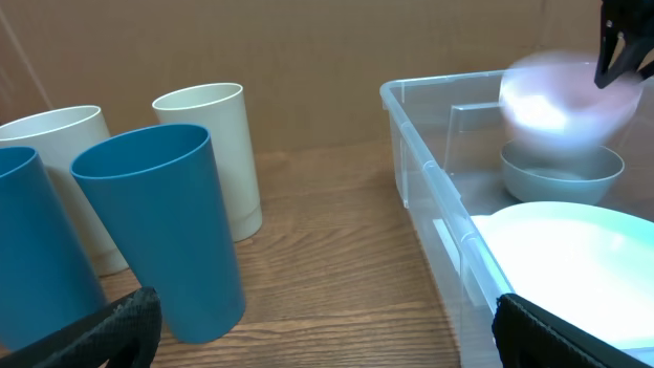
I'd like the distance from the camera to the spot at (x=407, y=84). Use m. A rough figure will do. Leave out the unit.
0.42
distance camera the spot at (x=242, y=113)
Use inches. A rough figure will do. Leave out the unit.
14
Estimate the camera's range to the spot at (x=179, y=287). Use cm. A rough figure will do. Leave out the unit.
25
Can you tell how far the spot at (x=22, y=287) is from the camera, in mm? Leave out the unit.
235
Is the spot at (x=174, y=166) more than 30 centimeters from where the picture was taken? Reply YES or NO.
NO
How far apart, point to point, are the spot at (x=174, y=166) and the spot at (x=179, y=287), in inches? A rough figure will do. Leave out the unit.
4
